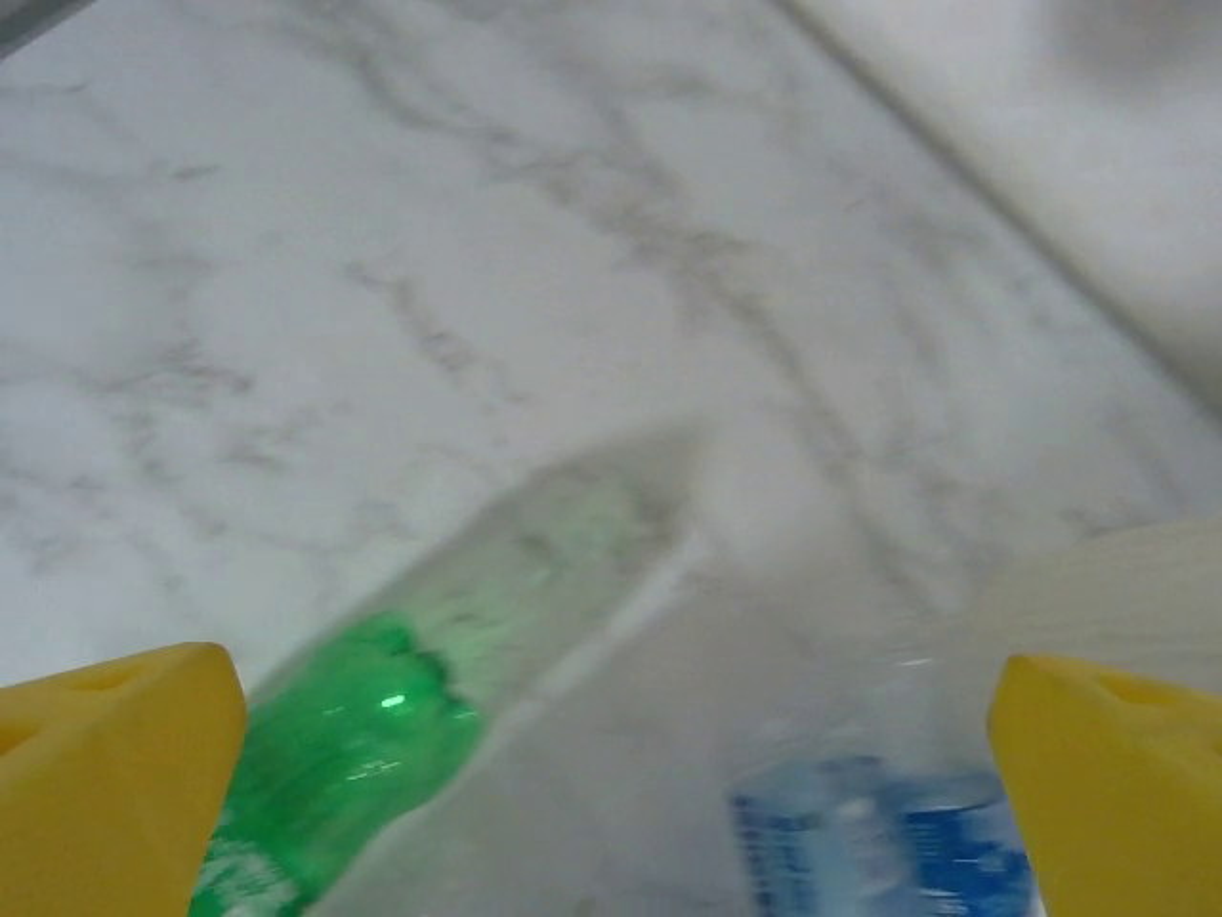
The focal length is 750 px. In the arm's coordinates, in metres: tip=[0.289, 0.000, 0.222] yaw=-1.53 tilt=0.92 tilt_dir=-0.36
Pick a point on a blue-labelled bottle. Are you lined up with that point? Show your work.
Blue-labelled bottle: pixel (898, 841)
Going straight down, the gripper lands at: (390, 687)
Offset right in the image ≈ 0.195 m
Offset up in the image ≈ -0.055 m
Image right, in the arm's axes = (cos(yaw), sin(yaw)) = (cos(-1.53), sin(-1.53)) = (0.041, -0.999)
Image up, in the arm's axes = (-sin(yaw), cos(yaw)) = (0.999, 0.041)
Move = offset right * image right + offset up * image up = 0.195 * (0.041, -0.999) + (-0.055) * (0.999, 0.041) = (-0.047, -0.197) m
New position = tip + move = (0.289, 0.000) + (-0.047, -0.197) = (0.242, -0.197) m
Length of the move = sqrt((-0.047)^2 + (-0.197)^2) = 0.203 m
Lined up (within 0.02 m)? 0.203 >= 0.02, so no
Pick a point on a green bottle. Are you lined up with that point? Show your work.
Green bottle: pixel (327, 767)
Going straight down, the gripper lands at: (390, 687)
Offset right in the image ≈ -0.017 m
Offset up in the image ≈ -0.022 m
Image right, in the arm's axes = (cos(yaw), sin(yaw)) = (cos(-1.53), sin(-1.53)) = (0.041, -0.999)
Image up, in the arm's axes = (-sin(yaw), cos(yaw)) = (0.999, 0.041)
Move = offset right * image right + offset up * image up = -0.017 * (0.041, -0.999) + (-0.022) * (0.999, 0.041) = (-0.023, 0.016) m
New position = tip + move = (0.289, 0.000) + (-0.023, 0.016) = (0.266, 0.016) m
Length of the move = sqrt((-0.023)^2 + 0.016^2) = 0.028 m
Lined up (within 0.02 m)? 0.028 >= 0.02, so no
